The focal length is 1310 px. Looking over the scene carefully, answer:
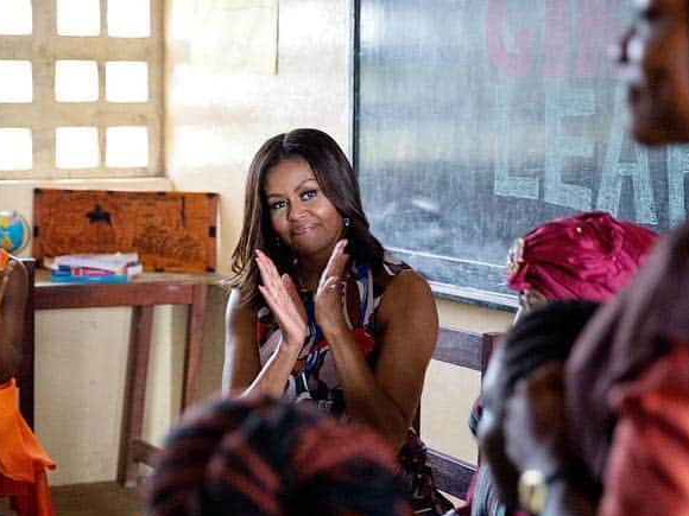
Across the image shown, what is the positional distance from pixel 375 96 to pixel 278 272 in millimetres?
1265

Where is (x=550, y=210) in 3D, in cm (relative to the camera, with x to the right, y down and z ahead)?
(51, -12, 324)

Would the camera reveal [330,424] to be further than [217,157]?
No

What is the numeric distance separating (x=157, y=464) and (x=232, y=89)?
13.1ft

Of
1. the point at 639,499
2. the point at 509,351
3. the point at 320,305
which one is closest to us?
the point at 639,499

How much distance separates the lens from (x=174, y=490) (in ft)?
3.25

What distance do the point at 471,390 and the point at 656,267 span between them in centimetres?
272

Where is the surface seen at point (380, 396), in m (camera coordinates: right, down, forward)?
(0.07, 0.28, 2.60)

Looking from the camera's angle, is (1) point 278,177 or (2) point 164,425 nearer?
(1) point 278,177

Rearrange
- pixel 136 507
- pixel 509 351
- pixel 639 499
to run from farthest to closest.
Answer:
pixel 136 507
pixel 509 351
pixel 639 499

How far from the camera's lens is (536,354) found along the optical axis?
1145mm

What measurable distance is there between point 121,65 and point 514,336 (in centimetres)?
441

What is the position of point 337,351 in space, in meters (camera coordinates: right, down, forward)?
(-0.01, 0.19, 2.60)

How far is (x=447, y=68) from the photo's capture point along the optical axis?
11.9 feet

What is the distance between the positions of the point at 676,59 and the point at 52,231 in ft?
14.0

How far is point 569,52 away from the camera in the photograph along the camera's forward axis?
3.14 metres

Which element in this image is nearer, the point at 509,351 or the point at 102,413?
the point at 509,351

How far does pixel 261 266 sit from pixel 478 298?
96 cm

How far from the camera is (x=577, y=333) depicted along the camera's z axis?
116cm

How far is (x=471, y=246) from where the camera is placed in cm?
355

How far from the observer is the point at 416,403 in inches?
105

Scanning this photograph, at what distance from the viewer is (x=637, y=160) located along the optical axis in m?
2.93

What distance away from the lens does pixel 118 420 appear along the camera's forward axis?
17.6ft
